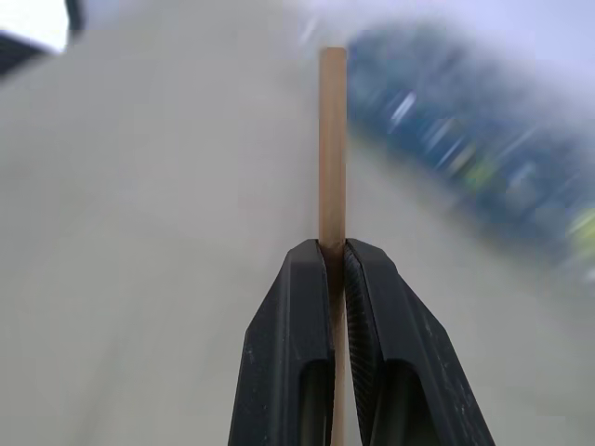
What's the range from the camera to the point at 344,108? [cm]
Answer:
10
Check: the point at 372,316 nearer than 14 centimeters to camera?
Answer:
yes
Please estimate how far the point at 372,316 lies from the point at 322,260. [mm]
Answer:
19
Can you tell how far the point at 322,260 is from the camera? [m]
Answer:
0.08
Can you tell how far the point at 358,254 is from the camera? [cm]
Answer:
8
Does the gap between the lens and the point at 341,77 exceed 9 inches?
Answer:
no
